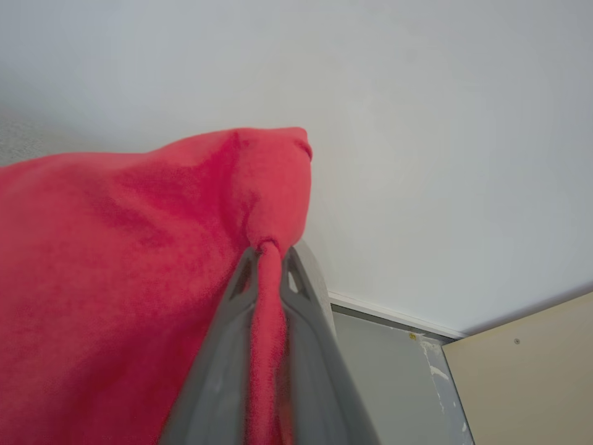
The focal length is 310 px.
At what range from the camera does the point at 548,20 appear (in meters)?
0.316

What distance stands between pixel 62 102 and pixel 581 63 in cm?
57.0

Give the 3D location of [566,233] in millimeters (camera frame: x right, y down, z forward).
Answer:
(474, 20, 540)

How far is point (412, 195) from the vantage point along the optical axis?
18.29 inches

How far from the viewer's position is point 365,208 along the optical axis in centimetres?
47.4

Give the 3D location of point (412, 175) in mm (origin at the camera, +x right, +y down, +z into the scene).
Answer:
(161, -65, 437)

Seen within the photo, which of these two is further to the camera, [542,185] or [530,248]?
[530,248]

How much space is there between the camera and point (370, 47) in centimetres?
31.8

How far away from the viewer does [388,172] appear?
43.2cm

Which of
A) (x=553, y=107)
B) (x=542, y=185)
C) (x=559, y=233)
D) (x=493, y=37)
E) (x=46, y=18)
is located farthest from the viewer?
(x=559, y=233)

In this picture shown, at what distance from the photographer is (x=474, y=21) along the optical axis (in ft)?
1.020

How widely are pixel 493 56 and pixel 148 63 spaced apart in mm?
356

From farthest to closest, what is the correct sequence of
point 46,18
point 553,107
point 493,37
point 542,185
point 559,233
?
point 559,233 → point 542,185 → point 553,107 → point 493,37 → point 46,18

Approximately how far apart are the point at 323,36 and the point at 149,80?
0.181 metres

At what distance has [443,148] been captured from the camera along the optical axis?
0.411m

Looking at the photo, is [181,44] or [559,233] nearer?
[181,44]

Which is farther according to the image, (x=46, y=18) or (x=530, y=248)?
(x=530, y=248)

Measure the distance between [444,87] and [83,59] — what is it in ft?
1.245

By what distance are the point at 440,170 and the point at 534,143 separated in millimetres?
123

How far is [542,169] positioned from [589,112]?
86 millimetres

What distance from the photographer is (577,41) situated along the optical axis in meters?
0.330

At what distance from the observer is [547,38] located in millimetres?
327

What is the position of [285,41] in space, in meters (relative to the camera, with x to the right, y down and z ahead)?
(-0.011, -0.175, 0.306)
